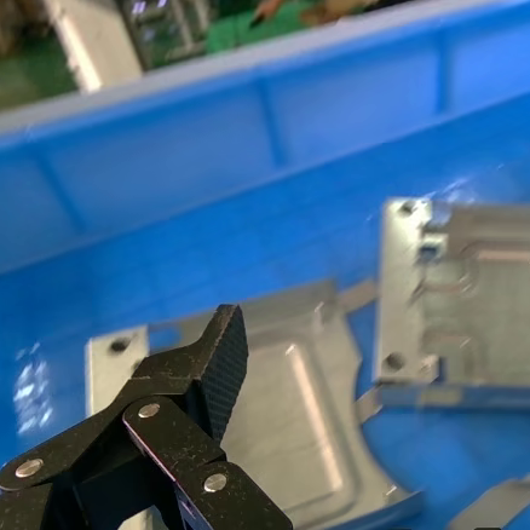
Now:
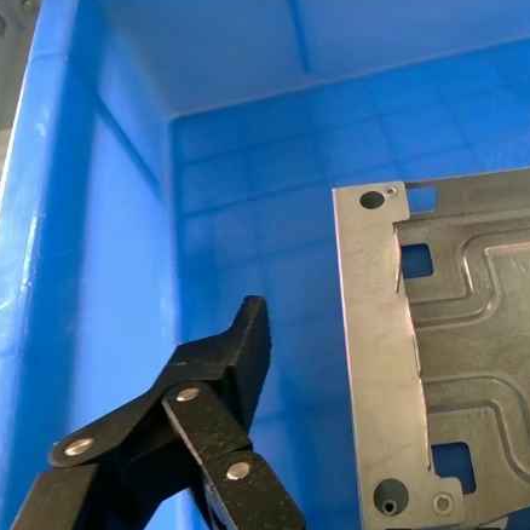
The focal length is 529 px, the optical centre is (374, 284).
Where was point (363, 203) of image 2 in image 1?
[111, 350]
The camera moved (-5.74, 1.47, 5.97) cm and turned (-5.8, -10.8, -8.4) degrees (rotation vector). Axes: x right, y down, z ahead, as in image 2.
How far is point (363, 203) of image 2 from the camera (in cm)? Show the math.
Match in image 1: (111, 350)
Lens distortion: small
Corrected for the turn = (111, 350) rotated by (5.8, 10.8, 8.4) degrees = (224, 264)
Disparity in x = 224 − 363 = -139 px
Pixels from centre = 224 − 374 = -150 px
Depth = (focal length × move right − pixels from centre × move ahead) ÷ disparity = (529 × (-5.74) − (-150) × 5.97) ÷ (-139) = (-3036.46 − (-895.5)) ÷ (-139) = -2140.96 ÷ (-139) = 15.4 cm
